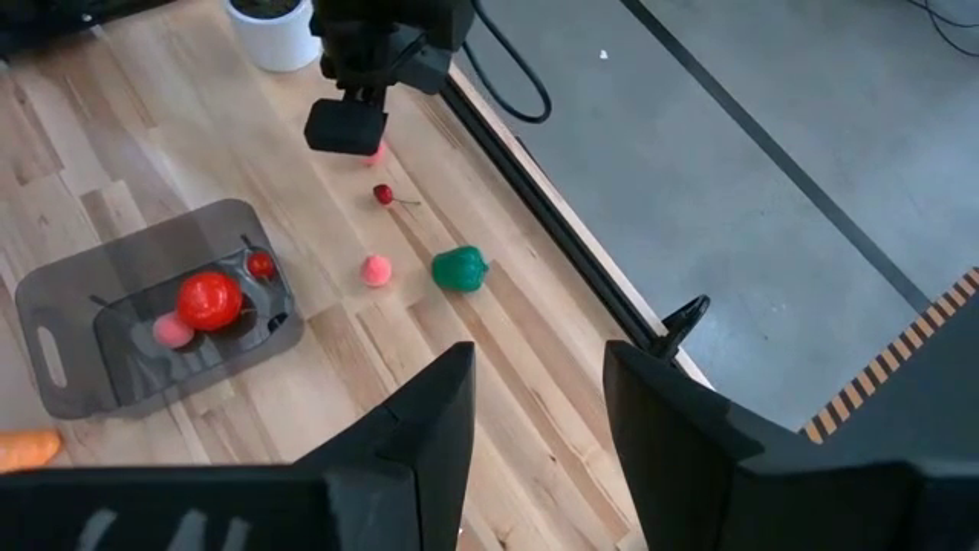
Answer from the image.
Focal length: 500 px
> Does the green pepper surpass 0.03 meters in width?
Yes
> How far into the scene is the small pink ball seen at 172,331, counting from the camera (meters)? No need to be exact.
0.46
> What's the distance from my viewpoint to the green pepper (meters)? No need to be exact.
0.51
